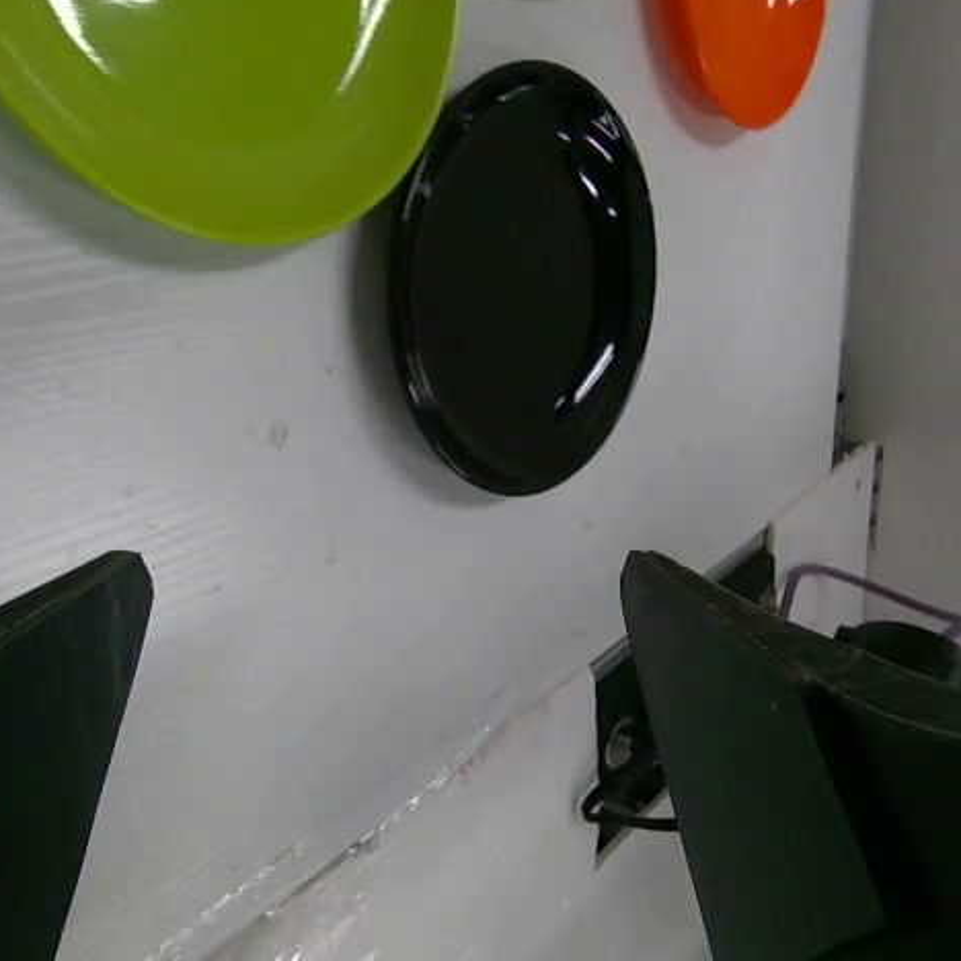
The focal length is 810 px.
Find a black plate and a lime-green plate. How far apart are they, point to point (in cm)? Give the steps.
Black plate: pixel (522, 257), depth ≈ 29.3 cm
Lime-green plate: pixel (245, 107), depth ≈ 20.4 cm
Gap across the image ≈ 8.4 cm
Depth gap = 29.3 − 20.4 = 8.9 cm
Total distance = √(gap across the image² + depth gap²) = √(8.4² + 8.9²) = 12.2 cm
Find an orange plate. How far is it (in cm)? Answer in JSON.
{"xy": [746, 31], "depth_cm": 37.2}
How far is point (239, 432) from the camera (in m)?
0.228
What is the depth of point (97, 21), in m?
0.176
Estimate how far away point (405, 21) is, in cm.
23.0
